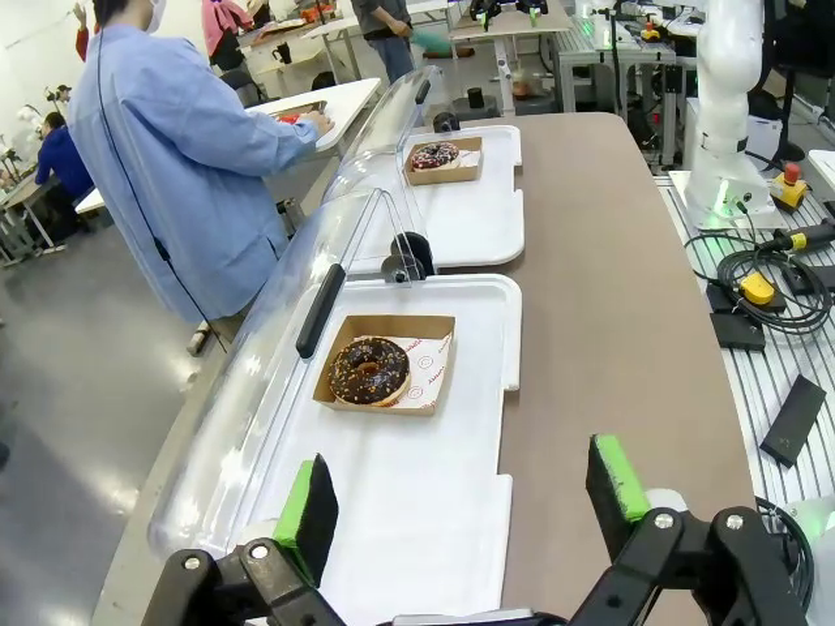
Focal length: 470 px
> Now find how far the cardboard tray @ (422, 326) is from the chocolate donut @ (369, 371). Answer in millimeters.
90 millimeters
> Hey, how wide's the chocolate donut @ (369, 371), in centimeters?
9.4 centimeters
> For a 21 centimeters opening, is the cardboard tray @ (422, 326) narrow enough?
yes
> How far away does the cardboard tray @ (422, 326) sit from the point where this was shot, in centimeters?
58.4 centimeters
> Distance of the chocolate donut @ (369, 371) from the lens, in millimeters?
542 millimeters
